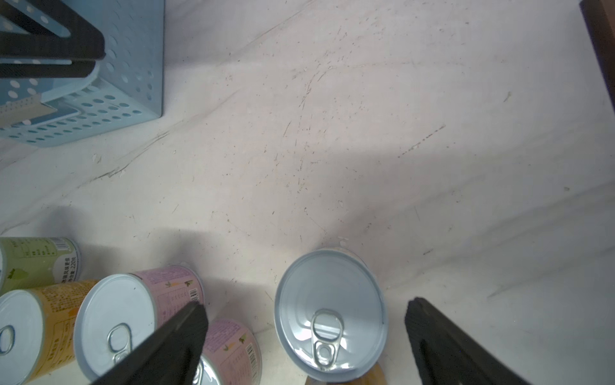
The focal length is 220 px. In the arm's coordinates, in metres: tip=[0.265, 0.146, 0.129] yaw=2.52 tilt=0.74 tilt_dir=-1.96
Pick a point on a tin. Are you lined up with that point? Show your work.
Tin: at (330, 309)
Spot straight below the gripper: (321, 288)
Error right in the image ≈ 0.006 m
Error up in the image ≈ -0.012 m
Image right, in the arm's axes = (cos(yaw), sin(yaw)) = (cos(2.52), sin(2.52)) = (-0.813, 0.582)
Image up, in the arm's axes = (-sin(yaw), cos(yaw)) = (-0.582, -0.813)
Move = error right × image right + error up × image up = 0.006 × (-0.813, 0.582) + (-0.012) × (-0.582, -0.813) = (0.002, 0.013) m
Goal = tip + move = (0.265, 0.146) + (0.002, 0.013) = (0.267, 0.159) m
Distance to move = √(0.002² + 0.013²) = 0.013 m
Lined up (within 0.02 m)? 0.013 < 0.02, so yes
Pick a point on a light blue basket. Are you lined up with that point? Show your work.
Light blue basket: at (110, 100)
Spot straight below the gripper: (321, 288)
Error right in the image ≈ -0.230 m
Error up in the image ≈ 0.168 m
Image right, in the arm's axes = (cos(yaw), sin(yaw)) = (cos(2.52), sin(2.52)) = (-0.813, 0.582)
Image up, in the arm's axes = (-sin(yaw), cos(yaw)) = (-0.582, -0.813)
Move = error right × image right + error up × image up = -0.230 × (-0.813, 0.582) + 0.168 × (-0.582, -0.813) = (0.089, -0.270) m
Goal = tip + move = (0.265, 0.146) + (0.089, -0.270) = (0.354, -0.124) m
Distance to move = √(0.089² + (-0.270)²) = 0.284 m
Lined up (within 0.02 m)? 0.284 ≥ 0.02, so no
